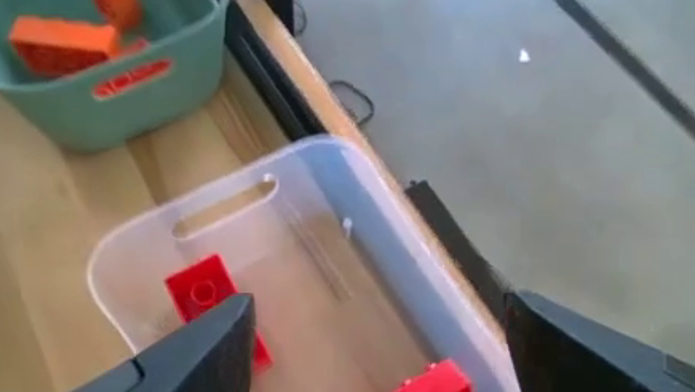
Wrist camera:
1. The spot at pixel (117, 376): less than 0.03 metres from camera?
No
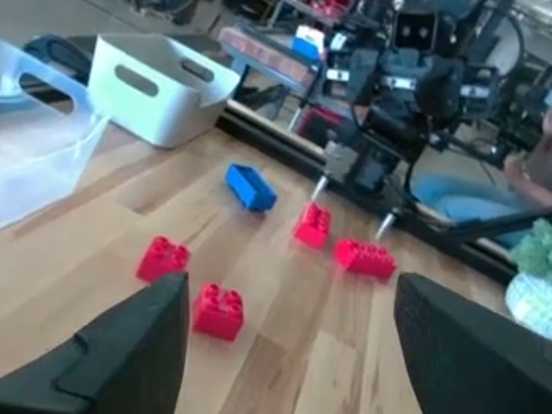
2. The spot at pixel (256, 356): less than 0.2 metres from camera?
No
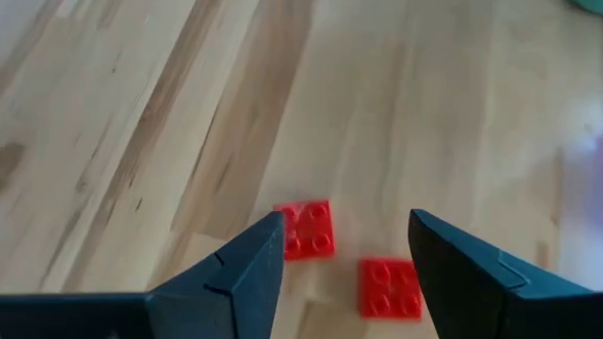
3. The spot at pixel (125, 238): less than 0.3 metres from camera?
Yes
